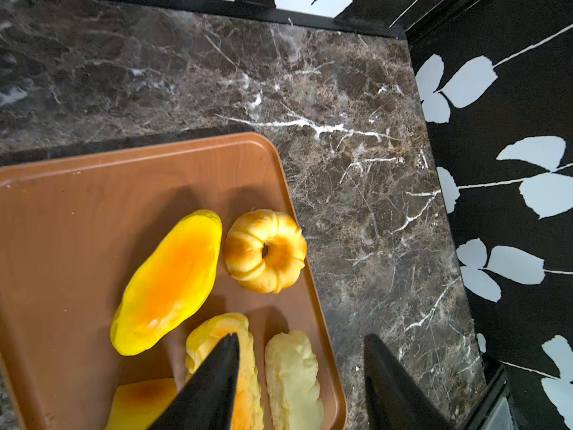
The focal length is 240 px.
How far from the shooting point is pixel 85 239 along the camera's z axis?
0.702 ft

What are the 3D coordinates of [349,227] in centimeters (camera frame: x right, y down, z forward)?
(9.7, 1.8, 36.5)

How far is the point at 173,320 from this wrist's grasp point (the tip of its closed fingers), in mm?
146

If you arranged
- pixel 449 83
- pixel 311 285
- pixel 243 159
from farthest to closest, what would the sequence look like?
pixel 449 83, pixel 311 285, pixel 243 159

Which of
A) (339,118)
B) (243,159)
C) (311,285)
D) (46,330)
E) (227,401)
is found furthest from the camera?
(339,118)

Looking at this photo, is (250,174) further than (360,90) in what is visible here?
No

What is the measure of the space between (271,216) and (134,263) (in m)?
0.133

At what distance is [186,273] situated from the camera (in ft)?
0.689

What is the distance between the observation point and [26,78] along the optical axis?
205 mm

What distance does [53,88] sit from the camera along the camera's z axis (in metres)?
0.213

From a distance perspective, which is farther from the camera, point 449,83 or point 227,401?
point 449,83

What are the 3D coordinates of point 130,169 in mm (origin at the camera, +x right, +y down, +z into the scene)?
(-147, -41, 232)

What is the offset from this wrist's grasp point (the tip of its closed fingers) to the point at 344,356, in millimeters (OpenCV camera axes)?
(79, 140, 248)

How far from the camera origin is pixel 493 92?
1.412ft

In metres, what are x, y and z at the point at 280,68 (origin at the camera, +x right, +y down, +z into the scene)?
(-0.007, -0.187, 0.325)

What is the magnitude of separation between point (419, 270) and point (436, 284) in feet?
0.185

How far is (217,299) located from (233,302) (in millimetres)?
18

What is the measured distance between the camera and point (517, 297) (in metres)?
0.491

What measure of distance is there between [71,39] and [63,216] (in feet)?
0.495

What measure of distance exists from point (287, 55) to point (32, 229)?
0.327 metres

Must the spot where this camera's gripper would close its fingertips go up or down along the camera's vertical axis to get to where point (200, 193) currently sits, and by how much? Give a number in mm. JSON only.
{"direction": "up", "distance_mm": 70}

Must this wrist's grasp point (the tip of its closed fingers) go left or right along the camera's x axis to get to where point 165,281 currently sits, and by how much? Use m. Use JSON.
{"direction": "left", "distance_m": 0.102}

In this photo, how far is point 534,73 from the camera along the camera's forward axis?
382mm

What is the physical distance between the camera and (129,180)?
0.232 metres

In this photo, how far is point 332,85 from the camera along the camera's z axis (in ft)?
1.205

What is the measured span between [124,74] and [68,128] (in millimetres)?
70
